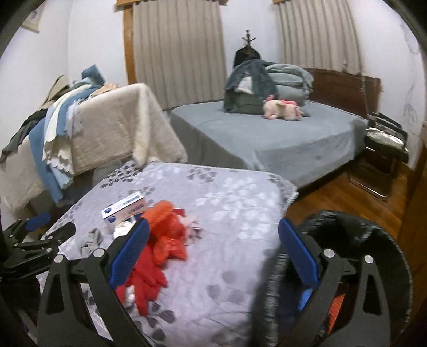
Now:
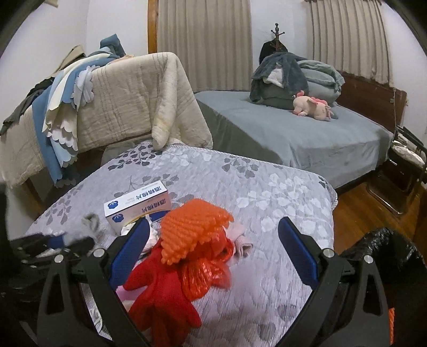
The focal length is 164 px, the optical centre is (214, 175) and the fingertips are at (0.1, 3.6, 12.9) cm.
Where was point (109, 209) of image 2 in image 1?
[105, 213]
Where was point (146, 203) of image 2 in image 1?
[129, 207]
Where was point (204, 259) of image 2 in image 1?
[164, 237]
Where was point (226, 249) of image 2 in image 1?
[181, 231]
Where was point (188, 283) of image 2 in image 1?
[156, 255]
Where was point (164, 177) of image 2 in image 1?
[144, 189]
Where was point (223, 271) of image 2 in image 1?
[178, 245]
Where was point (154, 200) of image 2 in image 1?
[135, 204]
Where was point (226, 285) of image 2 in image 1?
[184, 257]
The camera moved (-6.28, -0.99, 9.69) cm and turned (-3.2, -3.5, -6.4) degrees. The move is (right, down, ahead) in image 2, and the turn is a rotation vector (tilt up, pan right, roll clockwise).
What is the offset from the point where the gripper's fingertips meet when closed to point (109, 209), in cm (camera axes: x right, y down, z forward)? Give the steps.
In image 1: (105, 213)
Lens distortion: too large to triangulate
Estimated depth ≈ 19.6 cm
Right of the camera ≈ -15.0 cm
Down from the camera ≈ 4.9 cm
Offset = (right, down, depth) − fingertips = (-15.0, 4.9, 19.6) − (0.1, 3.6, 12.9) = (-15.1, 1.3, 6.7) cm
Between the fingers? no
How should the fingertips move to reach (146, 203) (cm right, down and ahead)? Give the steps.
In image 1: (129, 207)
Lens distortion: too large to triangulate
Estimated depth ≈ 22.0 cm
Right of the camera ≈ -9.9 cm
Down from the camera ≈ 4.1 cm
Offset = (right, down, depth) − fingertips = (-9.9, 4.1, 22.0) − (0.1, 3.6, 12.9) = (-10.0, 0.5, 9.1) cm
Between the fingers? no
